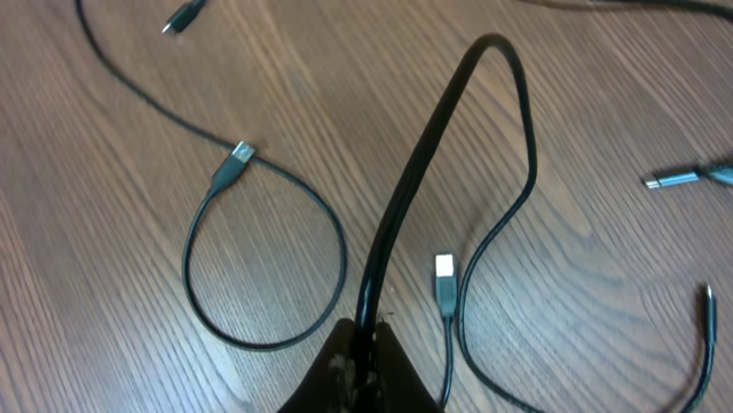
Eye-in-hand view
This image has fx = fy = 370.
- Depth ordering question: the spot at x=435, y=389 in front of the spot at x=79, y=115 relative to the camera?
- Yes
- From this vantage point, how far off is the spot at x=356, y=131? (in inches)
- 11.4 in
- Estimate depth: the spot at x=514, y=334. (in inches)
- 10.5 in
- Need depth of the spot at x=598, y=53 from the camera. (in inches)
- 10.7 in
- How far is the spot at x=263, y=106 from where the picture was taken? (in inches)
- 11.8 in
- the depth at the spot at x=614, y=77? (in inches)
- 10.6 in
